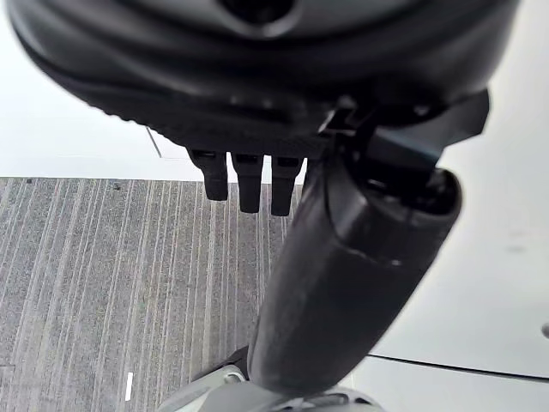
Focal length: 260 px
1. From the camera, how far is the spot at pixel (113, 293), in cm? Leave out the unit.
58.6
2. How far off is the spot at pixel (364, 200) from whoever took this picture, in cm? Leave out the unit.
5.0
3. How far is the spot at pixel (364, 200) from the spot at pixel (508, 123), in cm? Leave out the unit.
16.7
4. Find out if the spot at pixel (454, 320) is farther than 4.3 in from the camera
Yes
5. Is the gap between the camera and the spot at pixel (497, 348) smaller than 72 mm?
No
